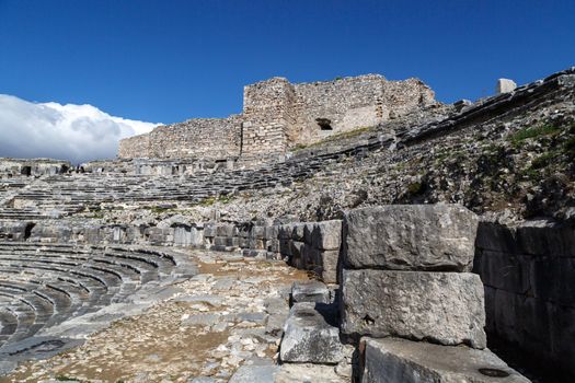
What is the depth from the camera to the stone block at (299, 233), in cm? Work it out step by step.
Edges: (299, 222), (297, 240)
Actual span across the view: about 37.0 cm
Span in the image = sqrt((299 - 297)^2 + (240 - 222)^2) = 18 px
Focal length: about 390 px
Depth = focal length * actual span / span in the image = 390 * 37.0 / 18 = 801.7 cm
